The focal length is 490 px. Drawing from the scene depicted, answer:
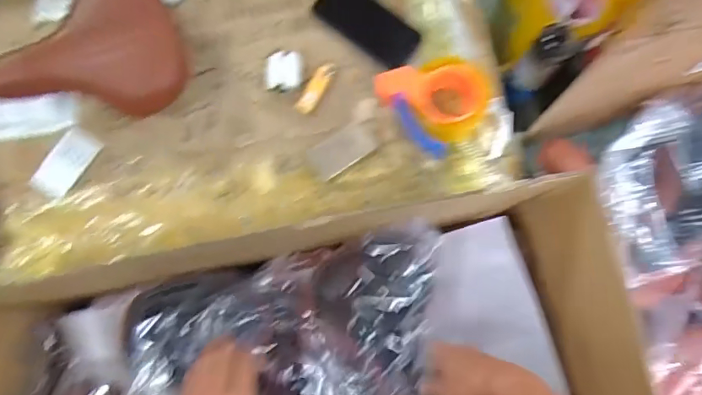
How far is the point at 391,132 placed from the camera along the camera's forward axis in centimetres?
69.4

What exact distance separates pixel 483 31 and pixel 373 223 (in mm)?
351

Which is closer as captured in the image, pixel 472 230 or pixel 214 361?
pixel 214 361

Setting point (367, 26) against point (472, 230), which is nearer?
point (472, 230)

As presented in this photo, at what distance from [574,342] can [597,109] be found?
325mm

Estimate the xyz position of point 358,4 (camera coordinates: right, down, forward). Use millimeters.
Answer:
(12, -312, 797)

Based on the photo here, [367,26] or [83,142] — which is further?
[367,26]

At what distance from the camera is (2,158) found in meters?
0.706

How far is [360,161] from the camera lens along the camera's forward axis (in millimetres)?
695

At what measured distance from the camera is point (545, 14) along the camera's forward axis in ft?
2.375

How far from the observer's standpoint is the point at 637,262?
1.984ft

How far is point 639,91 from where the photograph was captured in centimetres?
62.7

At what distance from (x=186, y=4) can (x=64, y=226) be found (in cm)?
36.2

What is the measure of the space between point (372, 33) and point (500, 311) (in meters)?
0.483

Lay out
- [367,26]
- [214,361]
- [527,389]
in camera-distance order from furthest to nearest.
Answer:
[367,26], [214,361], [527,389]

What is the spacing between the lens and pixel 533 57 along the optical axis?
0.703 metres

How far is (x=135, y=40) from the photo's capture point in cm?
67.2

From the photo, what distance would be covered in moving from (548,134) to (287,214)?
14.94 inches

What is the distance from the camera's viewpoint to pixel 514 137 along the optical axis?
70.2 cm

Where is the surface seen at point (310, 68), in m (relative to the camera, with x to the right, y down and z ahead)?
(-0.059, -0.188, 0.720)

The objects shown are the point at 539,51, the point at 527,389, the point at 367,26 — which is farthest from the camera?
the point at 367,26

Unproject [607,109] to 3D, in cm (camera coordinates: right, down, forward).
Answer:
(33.6, -11.6, 64.5)

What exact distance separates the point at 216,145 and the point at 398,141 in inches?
10.31
